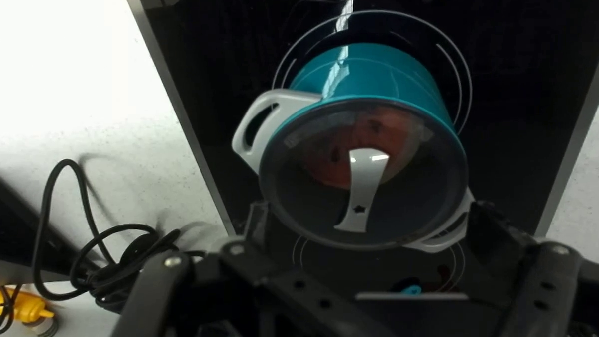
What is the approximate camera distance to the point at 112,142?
33.0 cm

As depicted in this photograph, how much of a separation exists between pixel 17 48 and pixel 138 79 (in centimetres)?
9.4

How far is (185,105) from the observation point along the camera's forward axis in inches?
11.31

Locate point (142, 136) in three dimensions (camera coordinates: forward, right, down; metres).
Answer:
(0.321, -0.139, -0.028)

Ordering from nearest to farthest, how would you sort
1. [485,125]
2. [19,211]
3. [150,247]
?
[485,125] → [150,247] → [19,211]

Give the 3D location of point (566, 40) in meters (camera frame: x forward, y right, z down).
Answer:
(0.221, 0.161, -0.077)

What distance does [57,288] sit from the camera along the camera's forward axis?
51.2cm

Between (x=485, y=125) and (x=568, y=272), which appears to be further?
(x=485, y=125)

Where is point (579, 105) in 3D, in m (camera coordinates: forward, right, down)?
(0.247, 0.188, -0.043)

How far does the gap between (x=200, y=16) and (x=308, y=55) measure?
0.248ft

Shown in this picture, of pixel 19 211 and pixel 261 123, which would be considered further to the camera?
pixel 19 211

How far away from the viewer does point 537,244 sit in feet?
0.40

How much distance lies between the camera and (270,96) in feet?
0.59

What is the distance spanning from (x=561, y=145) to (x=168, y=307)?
0.29 m

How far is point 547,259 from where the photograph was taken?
0.11m

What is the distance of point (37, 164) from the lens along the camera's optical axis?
0.36 m

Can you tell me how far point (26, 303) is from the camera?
533mm

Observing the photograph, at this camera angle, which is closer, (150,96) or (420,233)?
(420,233)

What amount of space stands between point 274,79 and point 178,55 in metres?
0.07

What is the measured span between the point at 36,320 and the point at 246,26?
0.58 metres

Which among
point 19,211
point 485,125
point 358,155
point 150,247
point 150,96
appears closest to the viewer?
point 358,155

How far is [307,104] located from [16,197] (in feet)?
1.28

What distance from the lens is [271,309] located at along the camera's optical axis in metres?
0.09
